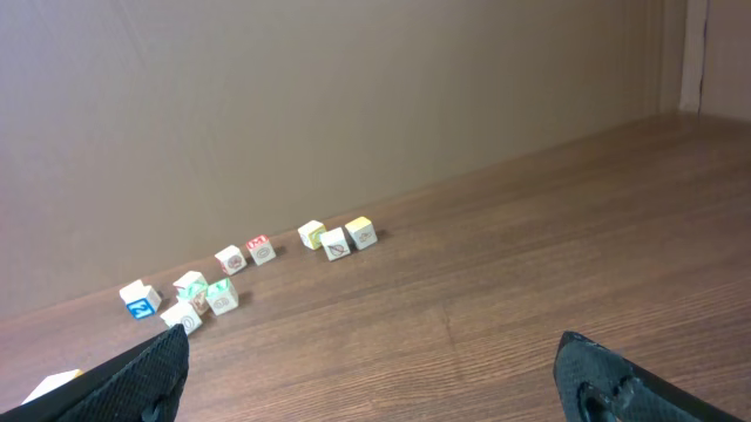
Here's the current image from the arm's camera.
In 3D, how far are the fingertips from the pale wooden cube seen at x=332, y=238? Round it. The pale wooden cube seen at x=332, y=238 is 42 cm away.
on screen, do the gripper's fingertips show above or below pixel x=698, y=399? In the picture, the gripper's fingertips are above pixel x=698, y=399.
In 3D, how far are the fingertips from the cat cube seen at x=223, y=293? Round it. The cat cube seen at x=223, y=293 is 43 cm away.
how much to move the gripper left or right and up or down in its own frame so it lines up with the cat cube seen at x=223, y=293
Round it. Aligning the claw with the cat cube seen at x=223, y=293 in the gripper's own frame takes 19 cm left and 22 cm down.
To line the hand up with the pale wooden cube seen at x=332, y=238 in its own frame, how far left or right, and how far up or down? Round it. The alignment correction needed for the pale wooden cube seen at x=332, y=238 in the gripper's own frame is 6 cm left and 18 cm down.
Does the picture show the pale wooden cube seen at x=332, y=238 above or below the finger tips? In the picture, the pale wooden cube seen at x=332, y=238 is above the finger tips.
